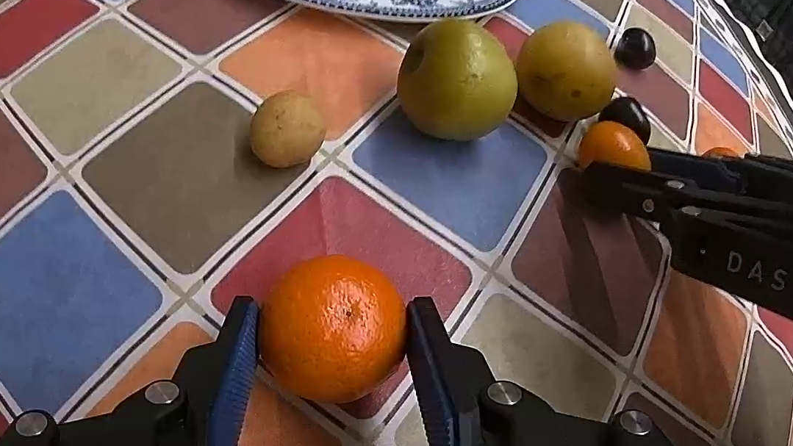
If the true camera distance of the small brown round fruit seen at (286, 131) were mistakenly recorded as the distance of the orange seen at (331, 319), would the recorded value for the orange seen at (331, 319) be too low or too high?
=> too high
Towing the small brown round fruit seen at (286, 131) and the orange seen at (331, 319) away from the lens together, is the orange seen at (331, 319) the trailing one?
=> yes
